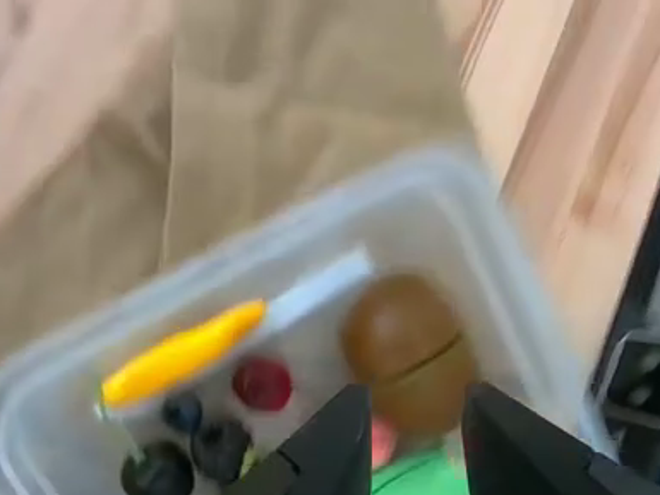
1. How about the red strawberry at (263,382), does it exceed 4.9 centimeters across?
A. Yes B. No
B. No
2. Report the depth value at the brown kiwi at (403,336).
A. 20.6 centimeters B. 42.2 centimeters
A. 20.6 centimeters
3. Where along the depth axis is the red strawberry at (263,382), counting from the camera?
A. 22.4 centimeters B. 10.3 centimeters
A. 22.4 centimeters
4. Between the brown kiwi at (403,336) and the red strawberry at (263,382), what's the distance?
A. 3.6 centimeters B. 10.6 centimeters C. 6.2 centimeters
C. 6.2 centimeters
